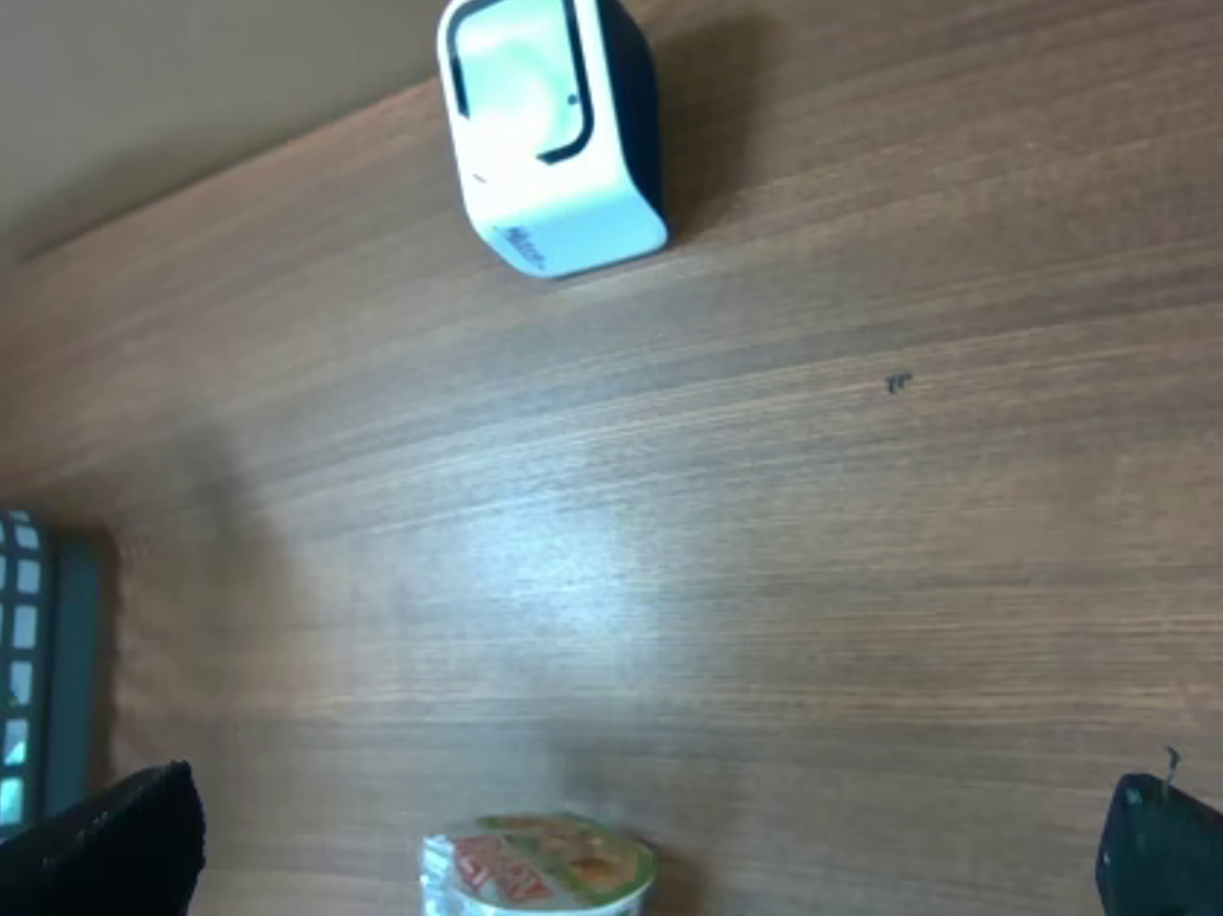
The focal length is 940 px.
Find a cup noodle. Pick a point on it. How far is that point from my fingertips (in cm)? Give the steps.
Where the fingertips would meet: pixel (647, 818), depth ≈ 9.5 cm
Cup noodle: pixel (531, 879), depth ≈ 36.8 cm
Forward = object depth − fingertip depth = 36.8 − 9.5 = 27.3 cm
Right of the fingertips ≈ -4.6 cm
Down from the fingertips ≈ 12.5 cm
Distance = √(forward² + right² + down²) = √(27.3² + (-4.6)² + 12.5²) = 30.4 cm
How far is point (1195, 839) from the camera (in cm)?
7.9
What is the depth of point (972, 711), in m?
0.352
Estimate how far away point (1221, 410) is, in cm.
32.8
